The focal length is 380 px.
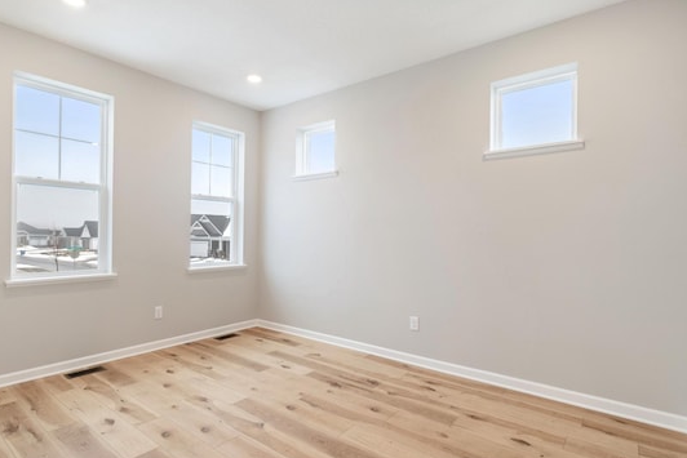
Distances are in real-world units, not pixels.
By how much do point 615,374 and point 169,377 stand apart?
3.20 metres

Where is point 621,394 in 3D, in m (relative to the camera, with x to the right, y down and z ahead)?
(1.81, 1.08, 2.61)

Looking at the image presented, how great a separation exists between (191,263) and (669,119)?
4156mm

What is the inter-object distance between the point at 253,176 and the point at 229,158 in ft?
1.21

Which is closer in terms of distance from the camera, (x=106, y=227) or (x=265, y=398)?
(x=265, y=398)

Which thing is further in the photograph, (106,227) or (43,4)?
(106,227)

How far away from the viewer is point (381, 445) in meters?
2.11

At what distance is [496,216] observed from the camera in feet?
10.1

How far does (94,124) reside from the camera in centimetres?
330

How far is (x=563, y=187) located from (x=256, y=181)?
330 centimetres

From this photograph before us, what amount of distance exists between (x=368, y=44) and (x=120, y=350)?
11.4ft

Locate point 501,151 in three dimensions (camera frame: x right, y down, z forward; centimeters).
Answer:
(122, -60, 304)

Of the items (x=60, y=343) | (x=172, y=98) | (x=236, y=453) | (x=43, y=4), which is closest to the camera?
(x=236, y=453)

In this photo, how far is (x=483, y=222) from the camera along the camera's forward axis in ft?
10.3

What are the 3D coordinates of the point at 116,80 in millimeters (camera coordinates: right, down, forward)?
(-2078, -1361, 3344)

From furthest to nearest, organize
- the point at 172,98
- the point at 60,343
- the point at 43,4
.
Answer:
the point at 172,98 > the point at 60,343 > the point at 43,4

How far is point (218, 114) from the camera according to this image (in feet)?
14.0

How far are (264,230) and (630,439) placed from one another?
3769mm

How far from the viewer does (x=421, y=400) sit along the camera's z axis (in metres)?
2.72

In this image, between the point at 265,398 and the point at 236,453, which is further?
the point at 265,398

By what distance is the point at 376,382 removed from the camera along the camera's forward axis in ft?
9.91

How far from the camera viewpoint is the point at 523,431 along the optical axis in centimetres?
233

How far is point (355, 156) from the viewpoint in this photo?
3.90 m
